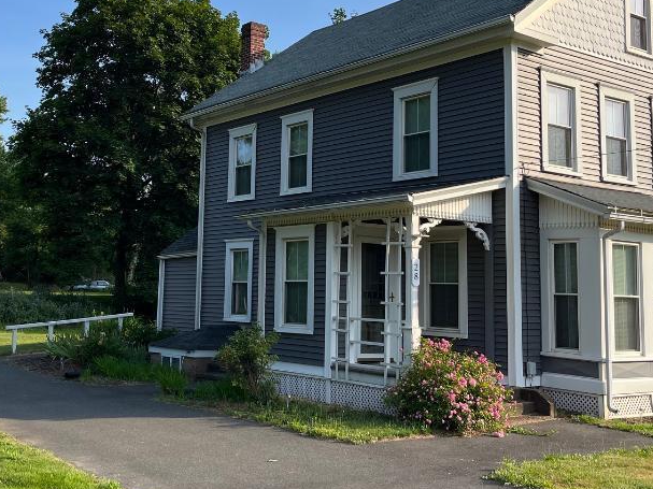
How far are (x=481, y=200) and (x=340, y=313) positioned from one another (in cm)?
349

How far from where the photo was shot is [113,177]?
100ft

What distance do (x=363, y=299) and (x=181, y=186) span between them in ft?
57.4

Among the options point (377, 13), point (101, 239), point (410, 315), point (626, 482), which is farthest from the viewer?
point (101, 239)

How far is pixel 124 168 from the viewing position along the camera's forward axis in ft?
98.7

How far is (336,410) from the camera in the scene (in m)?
13.1

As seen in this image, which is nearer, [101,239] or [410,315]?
[410,315]

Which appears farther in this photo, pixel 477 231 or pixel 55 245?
pixel 55 245

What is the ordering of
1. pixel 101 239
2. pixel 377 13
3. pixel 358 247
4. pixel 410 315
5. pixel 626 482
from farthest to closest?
pixel 101 239 → pixel 377 13 → pixel 358 247 → pixel 410 315 → pixel 626 482

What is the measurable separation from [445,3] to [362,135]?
3461mm

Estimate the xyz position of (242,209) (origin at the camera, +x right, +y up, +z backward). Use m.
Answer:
(-1.97, 0.84, -18.62)

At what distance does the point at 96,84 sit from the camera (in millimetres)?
31316

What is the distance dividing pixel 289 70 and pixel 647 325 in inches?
371

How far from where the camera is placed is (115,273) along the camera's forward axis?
108 feet

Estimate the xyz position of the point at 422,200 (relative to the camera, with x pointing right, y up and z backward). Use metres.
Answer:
(1.43, 0.67, -12.19)

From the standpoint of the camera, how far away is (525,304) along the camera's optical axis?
13.3 metres

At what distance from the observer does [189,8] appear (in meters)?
32.2

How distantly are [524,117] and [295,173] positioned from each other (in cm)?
552

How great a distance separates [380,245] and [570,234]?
3.67m

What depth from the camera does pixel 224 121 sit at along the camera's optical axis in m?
19.6

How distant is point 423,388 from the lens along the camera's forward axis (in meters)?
11.7

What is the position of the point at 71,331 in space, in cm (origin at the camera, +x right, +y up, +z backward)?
(-609, -208, -1880)

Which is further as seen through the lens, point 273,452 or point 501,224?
point 501,224
